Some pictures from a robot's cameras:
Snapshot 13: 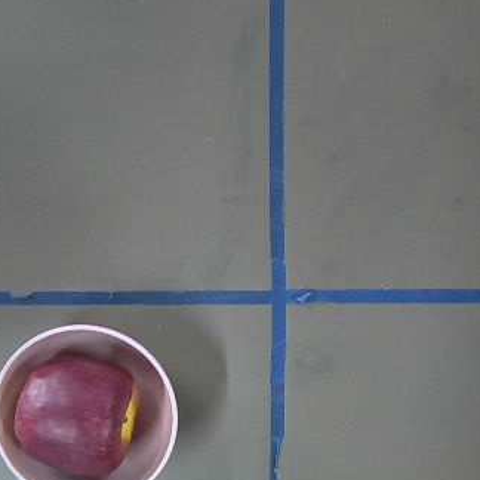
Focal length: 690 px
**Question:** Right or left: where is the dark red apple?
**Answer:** left

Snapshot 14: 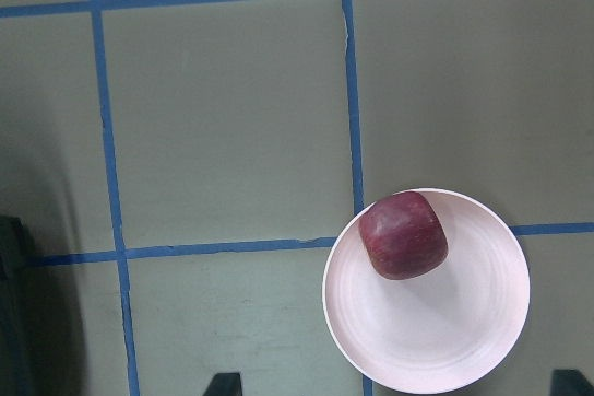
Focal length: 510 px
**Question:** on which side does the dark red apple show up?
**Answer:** right

